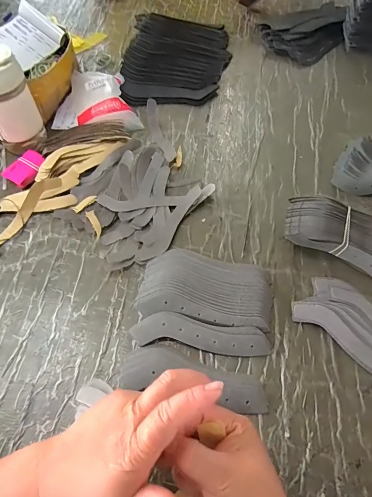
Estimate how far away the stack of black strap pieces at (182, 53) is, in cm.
70.7
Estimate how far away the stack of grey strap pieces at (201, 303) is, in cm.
43.9
